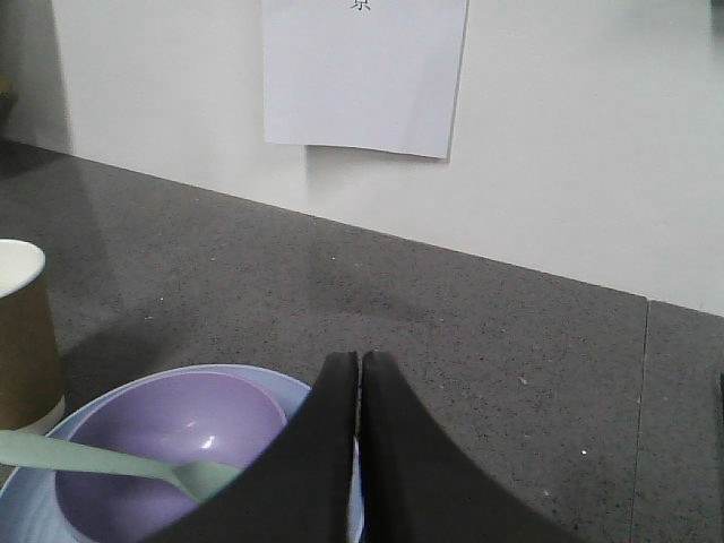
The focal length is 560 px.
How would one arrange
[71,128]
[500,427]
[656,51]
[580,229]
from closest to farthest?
[500,427]
[656,51]
[580,229]
[71,128]

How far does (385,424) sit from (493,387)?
431 millimetres

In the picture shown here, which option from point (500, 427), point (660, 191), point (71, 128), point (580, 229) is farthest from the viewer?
point (71, 128)

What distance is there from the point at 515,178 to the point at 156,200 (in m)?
0.502

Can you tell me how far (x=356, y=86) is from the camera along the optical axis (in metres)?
0.634

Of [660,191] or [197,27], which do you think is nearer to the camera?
[660,191]

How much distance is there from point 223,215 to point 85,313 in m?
0.247

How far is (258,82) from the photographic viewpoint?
2.363 ft

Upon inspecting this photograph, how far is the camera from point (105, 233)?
0.721 m

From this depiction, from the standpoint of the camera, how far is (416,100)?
626 mm

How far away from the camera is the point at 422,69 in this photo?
1.994 ft

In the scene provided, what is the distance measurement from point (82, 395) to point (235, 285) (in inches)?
7.74

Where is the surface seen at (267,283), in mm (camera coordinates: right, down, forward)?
(-110, 30, 633)

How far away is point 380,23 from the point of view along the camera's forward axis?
59.7cm

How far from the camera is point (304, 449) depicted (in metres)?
0.079

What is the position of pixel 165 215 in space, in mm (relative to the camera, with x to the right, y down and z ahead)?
(-272, -56, 771)

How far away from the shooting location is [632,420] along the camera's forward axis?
0.466m

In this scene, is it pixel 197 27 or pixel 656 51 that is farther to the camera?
pixel 197 27

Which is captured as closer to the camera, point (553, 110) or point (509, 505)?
point (509, 505)

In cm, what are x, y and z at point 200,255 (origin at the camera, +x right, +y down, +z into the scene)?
(-19.9, -0.2, 68.4)

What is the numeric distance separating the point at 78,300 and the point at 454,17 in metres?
0.489

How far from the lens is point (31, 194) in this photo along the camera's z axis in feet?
2.671

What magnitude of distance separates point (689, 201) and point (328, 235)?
407 millimetres
